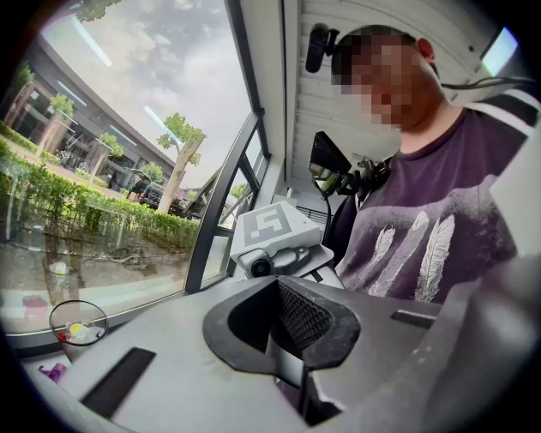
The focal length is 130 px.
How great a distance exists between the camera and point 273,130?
1585mm

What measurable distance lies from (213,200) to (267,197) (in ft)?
3.399

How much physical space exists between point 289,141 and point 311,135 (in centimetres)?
35.0

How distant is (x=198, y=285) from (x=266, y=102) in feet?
6.486

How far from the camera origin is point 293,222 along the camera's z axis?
138 millimetres

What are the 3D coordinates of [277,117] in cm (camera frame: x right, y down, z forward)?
(7.9, -121.1, 134.4)

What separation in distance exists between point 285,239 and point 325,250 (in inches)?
1.72

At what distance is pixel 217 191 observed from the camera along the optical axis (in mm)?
1075

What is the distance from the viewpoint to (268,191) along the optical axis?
2006 millimetres

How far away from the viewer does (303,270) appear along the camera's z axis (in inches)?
4.35

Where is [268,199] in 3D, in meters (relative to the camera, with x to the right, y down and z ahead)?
(-0.027, -0.265, 1.979)

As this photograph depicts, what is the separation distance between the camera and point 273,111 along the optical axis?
1268 millimetres

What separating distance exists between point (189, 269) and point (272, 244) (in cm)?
116.7

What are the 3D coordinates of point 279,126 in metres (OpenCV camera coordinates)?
(0.118, -1.172, 1.481)

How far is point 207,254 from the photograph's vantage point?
101.5cm

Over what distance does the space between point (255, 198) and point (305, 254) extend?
1.906m

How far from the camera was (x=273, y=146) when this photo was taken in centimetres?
190.7

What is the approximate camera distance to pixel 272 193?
6.569ft
